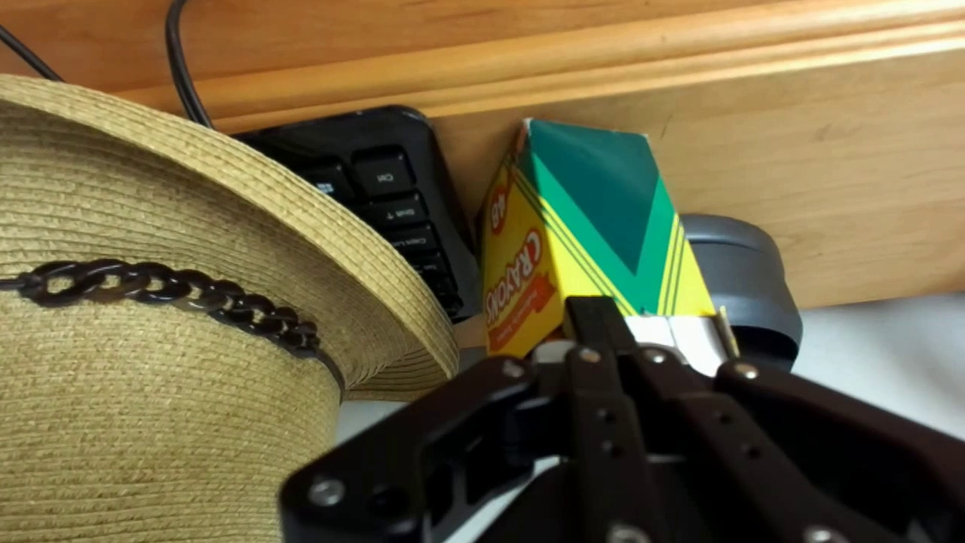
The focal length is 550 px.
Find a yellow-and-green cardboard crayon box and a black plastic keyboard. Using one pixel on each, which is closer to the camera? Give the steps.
Yellow-and-green cardboard crayon box: at (583, 225), depth: about 18.9 cm
Black plastic keyboard: at (399, 199), depth: about 22.0 cm
Depths: 18.9 < 22.0
Answer: yellow-and-green cardboard crayon box
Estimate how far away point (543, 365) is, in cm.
13.2
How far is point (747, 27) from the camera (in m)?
0.207
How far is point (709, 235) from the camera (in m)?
0.280
